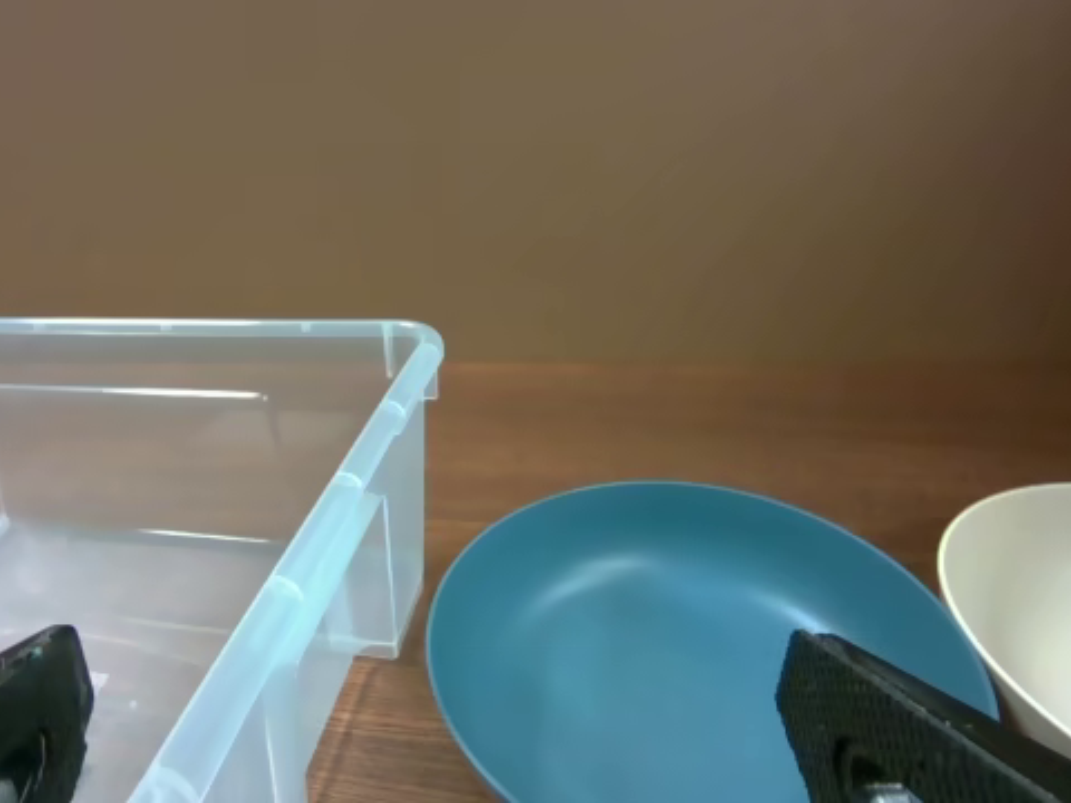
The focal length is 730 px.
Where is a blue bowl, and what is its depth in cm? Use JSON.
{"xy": [625, 601], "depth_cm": 35.7}
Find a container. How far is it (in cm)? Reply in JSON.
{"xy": [139, 480], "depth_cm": 41.8}
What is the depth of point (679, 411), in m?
0.536
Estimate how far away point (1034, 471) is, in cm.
43.8
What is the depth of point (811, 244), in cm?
55.8
